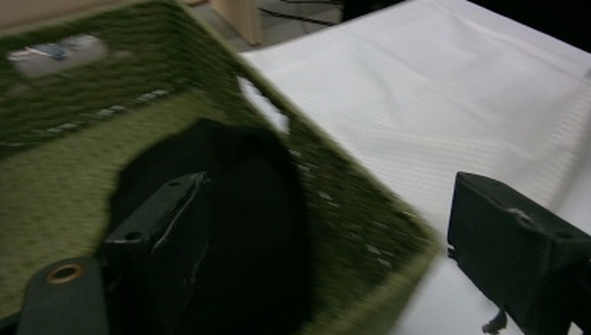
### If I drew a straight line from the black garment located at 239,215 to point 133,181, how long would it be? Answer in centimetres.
12.6

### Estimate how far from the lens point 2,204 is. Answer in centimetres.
32.2

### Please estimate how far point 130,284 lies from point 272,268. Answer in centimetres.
18.7

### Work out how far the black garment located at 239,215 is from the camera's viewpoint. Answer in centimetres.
26.0

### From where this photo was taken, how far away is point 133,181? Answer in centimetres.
31.9

